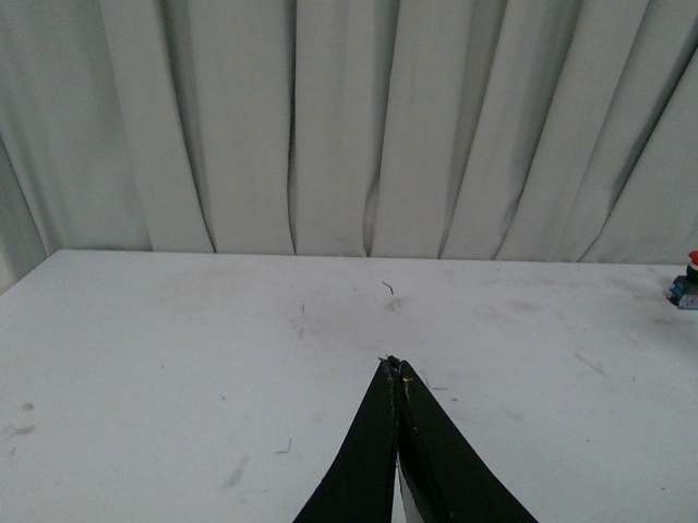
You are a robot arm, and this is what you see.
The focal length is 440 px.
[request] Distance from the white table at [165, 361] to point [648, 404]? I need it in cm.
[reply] Around 50.8 cm, point to point.
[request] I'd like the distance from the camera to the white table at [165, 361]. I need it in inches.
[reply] Roughly 18.5 in.
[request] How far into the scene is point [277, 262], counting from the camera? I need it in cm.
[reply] 66.1 cm or so.
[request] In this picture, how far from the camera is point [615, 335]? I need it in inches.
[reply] It's about 21.3 in away.
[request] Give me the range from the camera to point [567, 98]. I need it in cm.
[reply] I'd estimate 52.3 cm.
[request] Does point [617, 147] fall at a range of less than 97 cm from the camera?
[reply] yes
